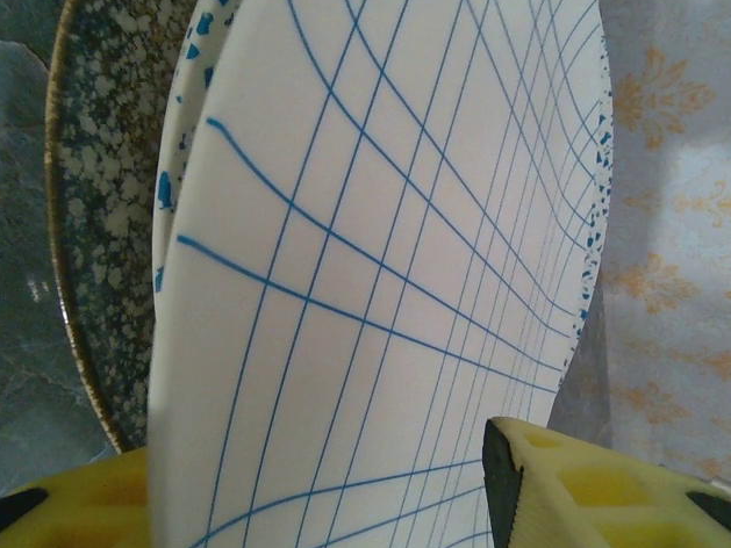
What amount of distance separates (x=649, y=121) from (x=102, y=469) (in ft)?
1.058

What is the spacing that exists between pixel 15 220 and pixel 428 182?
99 millimetres

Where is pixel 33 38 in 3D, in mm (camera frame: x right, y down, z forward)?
(-68, -48, 92)

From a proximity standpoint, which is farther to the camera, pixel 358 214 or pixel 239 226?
pixel 358 214

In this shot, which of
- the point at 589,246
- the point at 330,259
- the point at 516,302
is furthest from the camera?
the point at 589,246

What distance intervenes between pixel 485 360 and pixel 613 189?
0.207m

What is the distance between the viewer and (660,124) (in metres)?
0.275

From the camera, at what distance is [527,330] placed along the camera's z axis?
0.692ft

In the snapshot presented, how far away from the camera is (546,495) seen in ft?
0.204

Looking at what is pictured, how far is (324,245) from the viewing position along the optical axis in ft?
0.308

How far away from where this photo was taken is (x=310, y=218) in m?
0.087

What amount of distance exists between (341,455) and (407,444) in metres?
0.035

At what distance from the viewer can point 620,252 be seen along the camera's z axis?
34.5cm

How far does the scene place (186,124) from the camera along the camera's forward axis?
0.302 feet

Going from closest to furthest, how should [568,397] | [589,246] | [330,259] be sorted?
1. [330,259]
2. [589,246]
3. [568,397]

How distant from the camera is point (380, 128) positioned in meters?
0.105

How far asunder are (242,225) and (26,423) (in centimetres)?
7.9

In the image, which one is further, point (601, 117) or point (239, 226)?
point (601, 117)

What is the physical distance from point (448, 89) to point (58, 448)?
13.6 cm

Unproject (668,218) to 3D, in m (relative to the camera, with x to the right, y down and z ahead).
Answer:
(0.204, -0.037, 0.306)

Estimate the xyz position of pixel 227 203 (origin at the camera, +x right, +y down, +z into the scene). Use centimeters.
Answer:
(-2.0, -1.0, 6.6)

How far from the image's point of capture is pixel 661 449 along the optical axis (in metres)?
0.448

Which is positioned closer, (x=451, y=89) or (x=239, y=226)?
(x=239, y=226)
